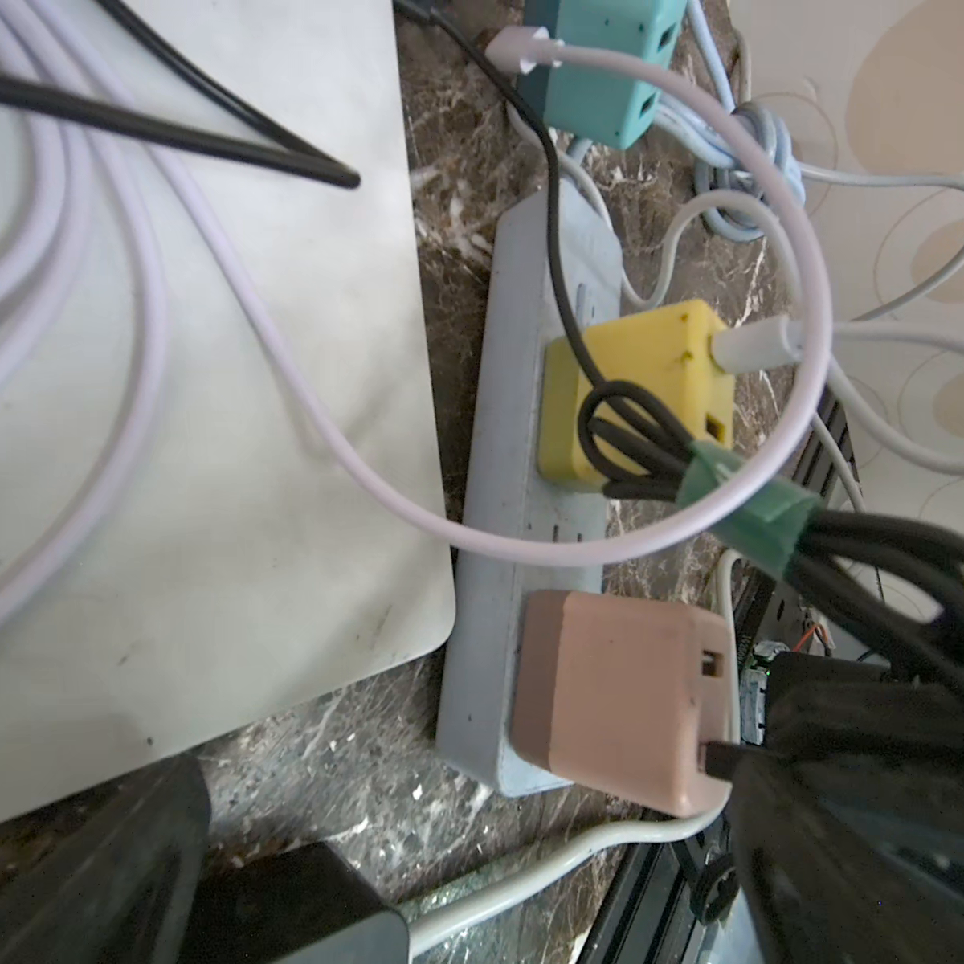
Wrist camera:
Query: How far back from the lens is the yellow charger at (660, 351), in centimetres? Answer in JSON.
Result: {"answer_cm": 13.4}
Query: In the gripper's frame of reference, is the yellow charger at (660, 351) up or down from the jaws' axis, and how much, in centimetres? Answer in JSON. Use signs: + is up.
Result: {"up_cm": 5.4}
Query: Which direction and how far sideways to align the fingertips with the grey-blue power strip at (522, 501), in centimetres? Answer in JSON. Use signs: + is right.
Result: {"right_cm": 1.8}
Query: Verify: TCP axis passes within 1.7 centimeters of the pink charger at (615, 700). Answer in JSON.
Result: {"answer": false}
